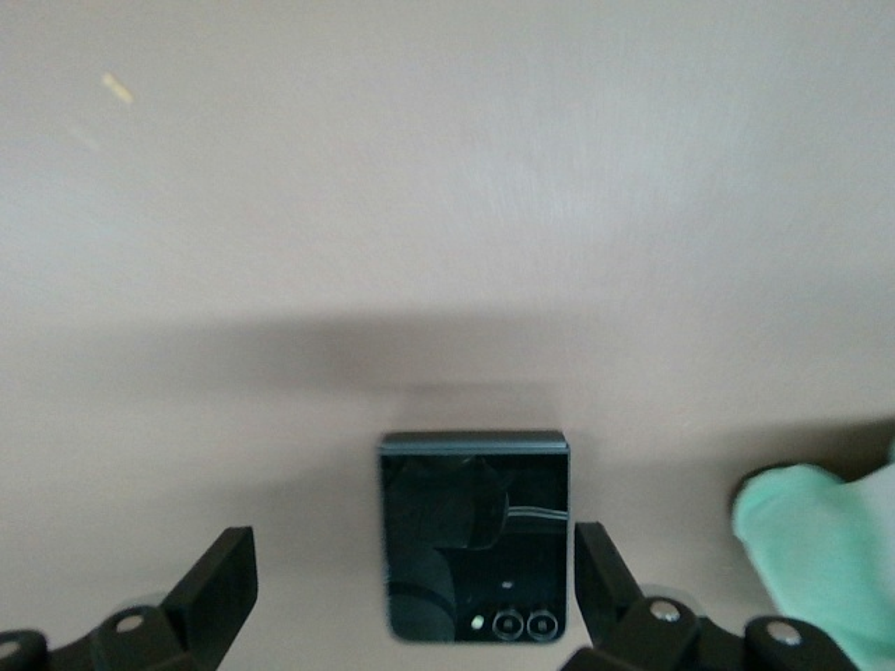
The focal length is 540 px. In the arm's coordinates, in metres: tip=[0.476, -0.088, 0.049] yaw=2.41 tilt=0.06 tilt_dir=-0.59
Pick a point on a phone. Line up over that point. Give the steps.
Phone: pixel (476, 537)
Spot straight below the gripper: (425, 493)
Gap right in the image: about 0.018 m
Gap up in the image: about -0.017 m
Image right, in the arm's axes = (cos(yaw), sin(yaw)) = (cos(2.41), sin(2.41)) = (-0.744, 0.668)
Image up, in the arm's axes = (-sin(yaw), cos(yaw)) = (-0.668, -0.744)
Move = gap right * image right + gap up * image up = 0.018 * (-0.744, 0.668) + (-0.017) * (-0.668, -0.744) = (-0.002, 0.025) m
Goal = tip + move = (0.476, -0.088) + (-0.002, 0.025) = (0.474, -0.063) m
Length of the move = sqrt((-0.002)^2 + 0.025^2) = 0.025 m
Lined up before the move (within 0.02 m)? 0.025 >= 0.02, so no
